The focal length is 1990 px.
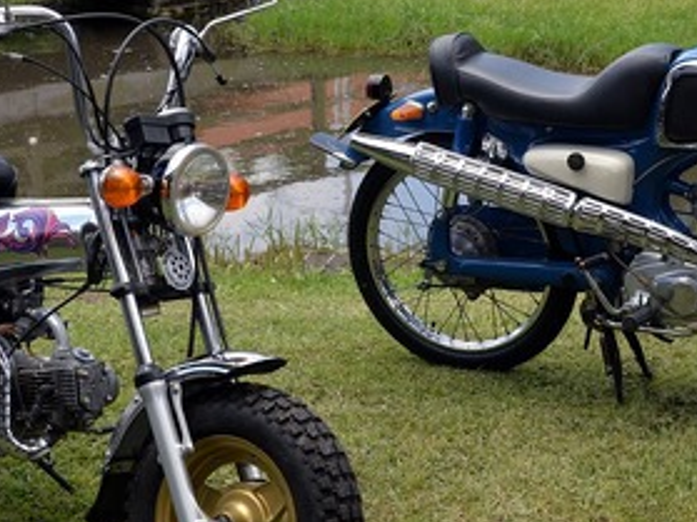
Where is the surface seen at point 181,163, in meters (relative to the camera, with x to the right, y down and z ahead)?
(-0.35, -0.21, 4.21)

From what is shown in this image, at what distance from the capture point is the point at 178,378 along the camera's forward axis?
4216mm

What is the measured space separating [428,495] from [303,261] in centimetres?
404

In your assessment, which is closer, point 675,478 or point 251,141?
point 675,478

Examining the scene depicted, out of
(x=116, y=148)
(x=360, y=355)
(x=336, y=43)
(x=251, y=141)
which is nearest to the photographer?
(x=116, y=148)

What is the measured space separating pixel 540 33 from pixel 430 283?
342 inches

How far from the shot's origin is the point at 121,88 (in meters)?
14.7

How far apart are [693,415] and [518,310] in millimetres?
899

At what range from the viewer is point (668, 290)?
5.65 meters

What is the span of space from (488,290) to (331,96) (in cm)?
800

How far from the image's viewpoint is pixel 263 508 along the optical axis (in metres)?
4.19

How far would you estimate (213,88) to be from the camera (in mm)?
14694

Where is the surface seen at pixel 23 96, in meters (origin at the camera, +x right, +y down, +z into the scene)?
(-2.35, -1.19, 14.48)

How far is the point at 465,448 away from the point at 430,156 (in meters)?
0.95

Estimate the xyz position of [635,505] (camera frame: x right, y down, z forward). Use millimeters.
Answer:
(738, 628, 5130)

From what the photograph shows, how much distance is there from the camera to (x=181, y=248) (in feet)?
14.5

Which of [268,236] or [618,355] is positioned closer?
[618,355]

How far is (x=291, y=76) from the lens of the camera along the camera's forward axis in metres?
15.1

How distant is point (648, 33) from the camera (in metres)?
14.5

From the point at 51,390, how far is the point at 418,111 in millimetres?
2008

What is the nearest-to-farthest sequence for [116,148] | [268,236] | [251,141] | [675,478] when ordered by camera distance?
[116,148]
[675,478]
[268,236]
[251,141]

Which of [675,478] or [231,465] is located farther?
[675,478]

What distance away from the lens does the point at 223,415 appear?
13.7 ft
